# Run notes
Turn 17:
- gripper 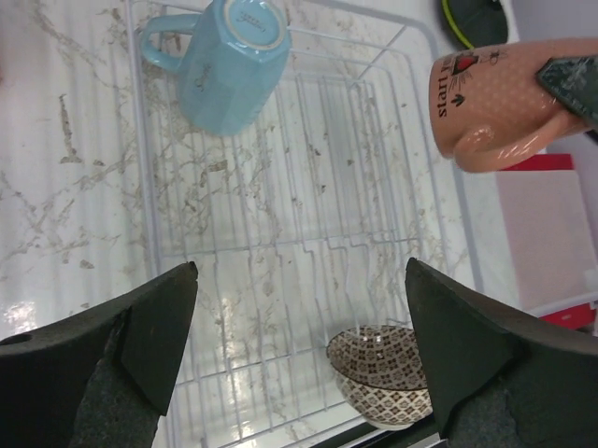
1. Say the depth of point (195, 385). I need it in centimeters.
Around 33.0 centimeters
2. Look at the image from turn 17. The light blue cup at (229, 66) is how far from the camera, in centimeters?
Around 27.0 centimeters
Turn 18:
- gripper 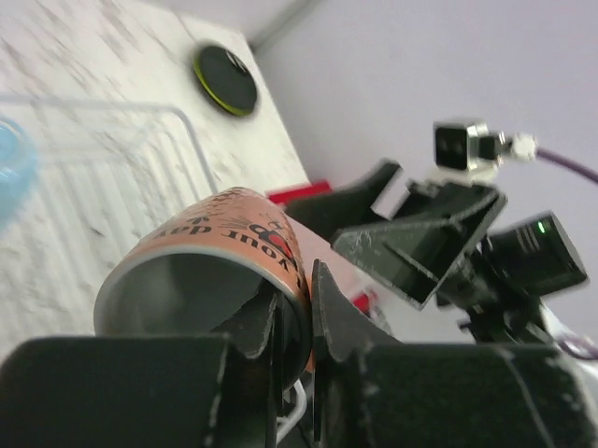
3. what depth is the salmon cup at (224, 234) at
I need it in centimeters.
Around 11.3 centimeters
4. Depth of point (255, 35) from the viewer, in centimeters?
Around 85.2 centimeters
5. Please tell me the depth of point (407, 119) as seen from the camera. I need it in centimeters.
Around 78.7 centimeters
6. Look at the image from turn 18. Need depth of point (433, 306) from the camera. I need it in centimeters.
Around 83.8 centimeters
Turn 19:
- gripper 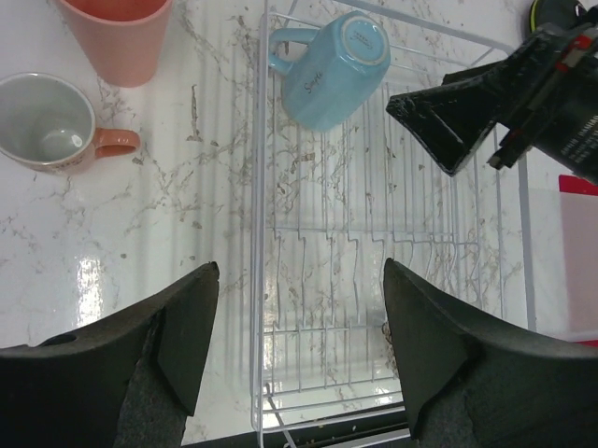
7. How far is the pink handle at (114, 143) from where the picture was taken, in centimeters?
Around 29.3 centimeters
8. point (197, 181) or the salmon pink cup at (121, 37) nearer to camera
The salmon pink cup at (121, 37)
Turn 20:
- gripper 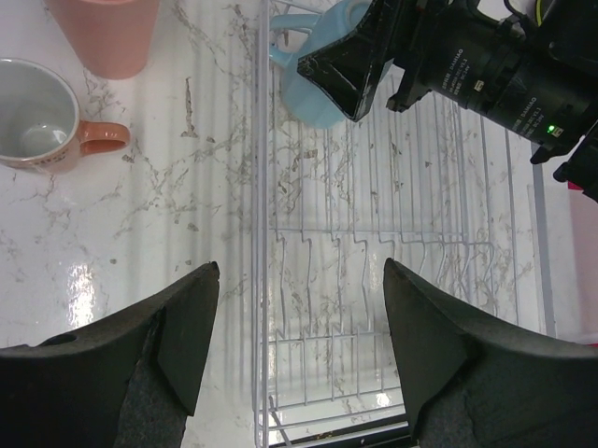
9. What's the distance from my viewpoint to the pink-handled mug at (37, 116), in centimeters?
Around 30.1 centimeters
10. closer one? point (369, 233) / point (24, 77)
Point (24, 77)
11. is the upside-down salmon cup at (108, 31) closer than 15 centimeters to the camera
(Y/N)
N
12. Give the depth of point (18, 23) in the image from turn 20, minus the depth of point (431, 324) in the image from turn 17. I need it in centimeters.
19.3 centimeters
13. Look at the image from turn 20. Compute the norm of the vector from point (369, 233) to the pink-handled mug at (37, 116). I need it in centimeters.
Around 33.7 centimeters
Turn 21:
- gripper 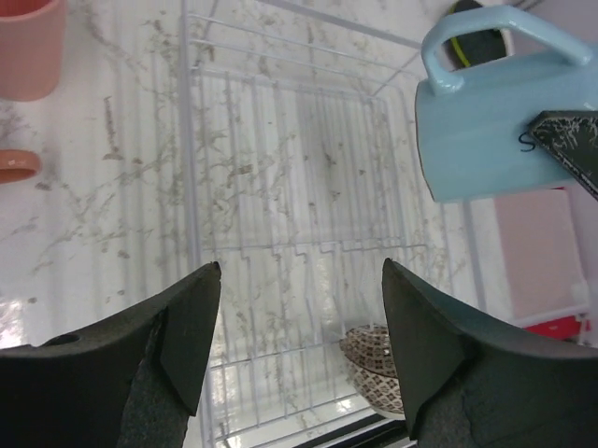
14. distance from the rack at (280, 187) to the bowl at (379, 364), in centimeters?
Around 21.4 centimeters
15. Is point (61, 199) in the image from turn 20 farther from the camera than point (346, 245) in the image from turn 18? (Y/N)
Y
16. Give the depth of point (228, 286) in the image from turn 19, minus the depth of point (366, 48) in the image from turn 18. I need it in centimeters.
-42.0 centimeters
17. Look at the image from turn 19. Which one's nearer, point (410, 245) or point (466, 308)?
Point (466, 308)
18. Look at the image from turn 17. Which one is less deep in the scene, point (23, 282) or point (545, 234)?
Point (23, 282)
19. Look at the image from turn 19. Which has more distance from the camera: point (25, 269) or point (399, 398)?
Point (399, 398)
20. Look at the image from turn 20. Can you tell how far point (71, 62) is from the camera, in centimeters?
Around 32.4 centimeters
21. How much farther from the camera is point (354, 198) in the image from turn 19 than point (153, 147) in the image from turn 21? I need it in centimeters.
9.4 centimeters
